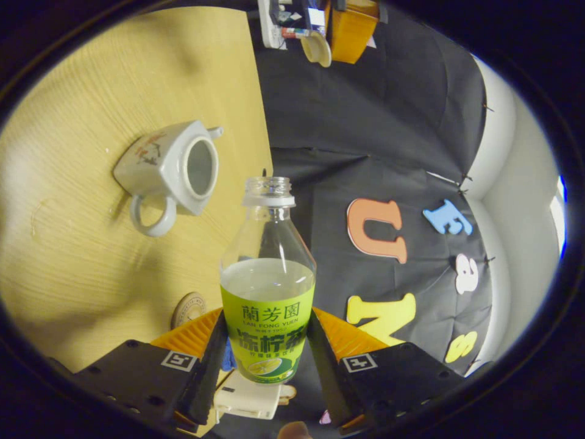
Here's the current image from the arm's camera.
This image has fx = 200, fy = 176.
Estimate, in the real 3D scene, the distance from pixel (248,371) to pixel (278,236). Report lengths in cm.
around 12.3 cm
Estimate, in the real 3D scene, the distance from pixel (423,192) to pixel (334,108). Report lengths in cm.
around 74.9 cm
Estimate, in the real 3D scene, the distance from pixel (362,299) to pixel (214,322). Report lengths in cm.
around 66.0 cm
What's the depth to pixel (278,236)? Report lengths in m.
around 0.102 m
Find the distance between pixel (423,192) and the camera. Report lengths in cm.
around 98.9 cm
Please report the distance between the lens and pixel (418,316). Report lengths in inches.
around 23.3 in
